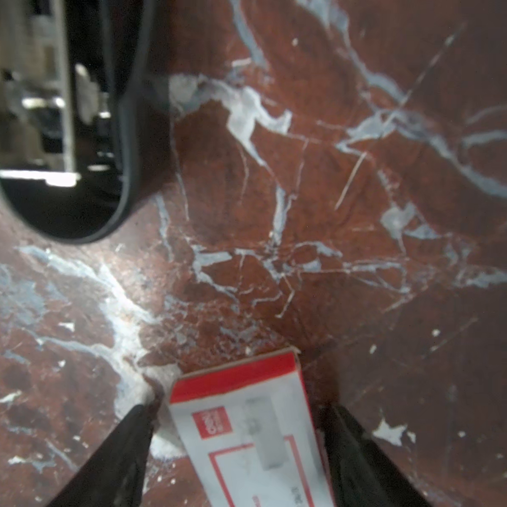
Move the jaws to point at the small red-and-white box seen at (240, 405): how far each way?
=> right 0.3 cm, then up 1.5 cm
